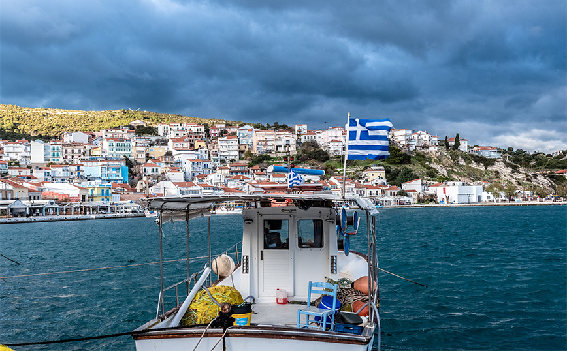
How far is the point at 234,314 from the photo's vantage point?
20.0 ft

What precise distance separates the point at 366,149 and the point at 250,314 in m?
4.23

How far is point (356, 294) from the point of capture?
26.0 feet

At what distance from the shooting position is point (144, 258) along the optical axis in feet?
90.1

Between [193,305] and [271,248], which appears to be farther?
[271,248]

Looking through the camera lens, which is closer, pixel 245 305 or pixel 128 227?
pixel 245 305

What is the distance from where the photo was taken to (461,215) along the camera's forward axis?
6825 cm

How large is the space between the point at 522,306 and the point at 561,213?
73.7m

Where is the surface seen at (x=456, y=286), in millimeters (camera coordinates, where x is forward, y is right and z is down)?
(16000, 6886, 4396)

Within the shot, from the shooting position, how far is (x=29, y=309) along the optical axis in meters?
14.0

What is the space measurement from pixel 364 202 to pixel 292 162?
4.86 meters

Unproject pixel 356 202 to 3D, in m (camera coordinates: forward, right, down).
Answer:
(7.07, 1.28, 0.48)

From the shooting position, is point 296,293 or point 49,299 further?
point 49,299

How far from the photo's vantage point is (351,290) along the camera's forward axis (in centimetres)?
812

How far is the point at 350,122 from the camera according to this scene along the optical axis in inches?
340

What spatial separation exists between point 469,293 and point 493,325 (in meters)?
3.80

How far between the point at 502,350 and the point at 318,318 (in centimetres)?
574

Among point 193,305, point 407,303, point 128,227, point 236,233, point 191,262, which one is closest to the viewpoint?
point 193,305

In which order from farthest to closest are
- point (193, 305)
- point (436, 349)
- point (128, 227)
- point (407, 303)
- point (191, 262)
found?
point (128, 227) > point (191, 262) > point (407, 303) > point (436, 349) > point (193, 305)

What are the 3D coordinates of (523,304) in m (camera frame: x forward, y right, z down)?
(13.20, 7.87, 4.23)

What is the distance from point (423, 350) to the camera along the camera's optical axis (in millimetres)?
9516

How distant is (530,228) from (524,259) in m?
24.0

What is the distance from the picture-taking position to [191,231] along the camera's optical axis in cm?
4847
